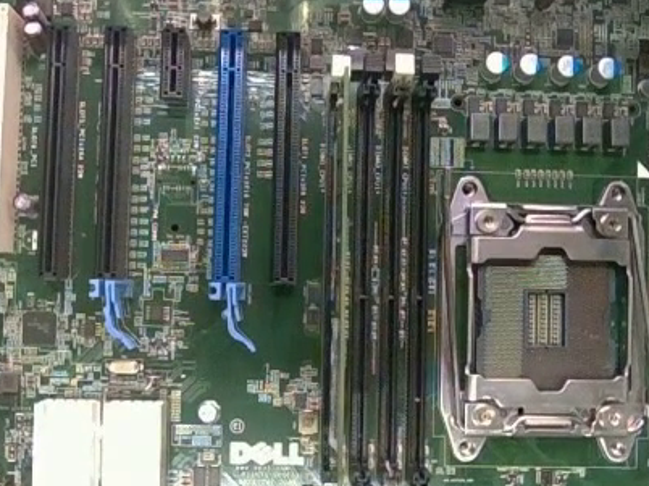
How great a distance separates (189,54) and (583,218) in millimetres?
157

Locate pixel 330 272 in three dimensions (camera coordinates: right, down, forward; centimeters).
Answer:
(0.2, 1.1, 23.1)

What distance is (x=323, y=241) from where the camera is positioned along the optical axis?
0.762 ft

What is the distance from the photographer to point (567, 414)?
0.23m

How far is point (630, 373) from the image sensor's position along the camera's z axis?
23.2cm

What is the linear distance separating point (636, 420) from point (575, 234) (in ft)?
0.23

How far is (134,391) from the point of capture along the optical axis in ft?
0.73

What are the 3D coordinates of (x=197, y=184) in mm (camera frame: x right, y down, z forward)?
(-46, -21, 233)

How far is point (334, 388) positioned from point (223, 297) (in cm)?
5.1

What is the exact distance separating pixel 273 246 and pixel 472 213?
7.3 cm

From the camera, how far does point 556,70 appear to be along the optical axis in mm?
237

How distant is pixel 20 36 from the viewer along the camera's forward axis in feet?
0.75

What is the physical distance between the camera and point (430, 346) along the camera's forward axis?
0.757 feet

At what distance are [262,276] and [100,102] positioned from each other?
3.43 inches

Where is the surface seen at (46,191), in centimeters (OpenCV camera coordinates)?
(-9.8, -1.8, 22.1)

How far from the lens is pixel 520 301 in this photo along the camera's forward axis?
0.761ft

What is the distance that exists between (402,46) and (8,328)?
178 mm

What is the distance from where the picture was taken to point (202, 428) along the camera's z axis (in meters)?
0.22
